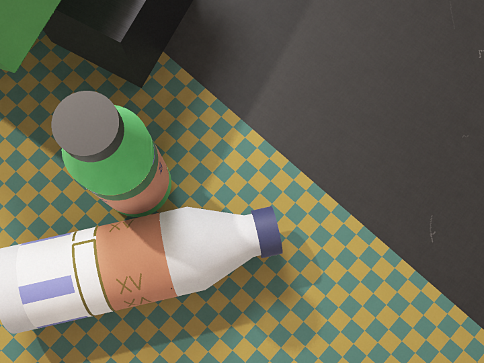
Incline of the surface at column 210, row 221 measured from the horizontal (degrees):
40
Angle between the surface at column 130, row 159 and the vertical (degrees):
18
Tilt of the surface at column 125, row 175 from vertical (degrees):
18
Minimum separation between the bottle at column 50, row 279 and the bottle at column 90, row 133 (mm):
5
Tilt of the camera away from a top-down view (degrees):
11
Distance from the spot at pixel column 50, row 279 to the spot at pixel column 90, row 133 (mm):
118
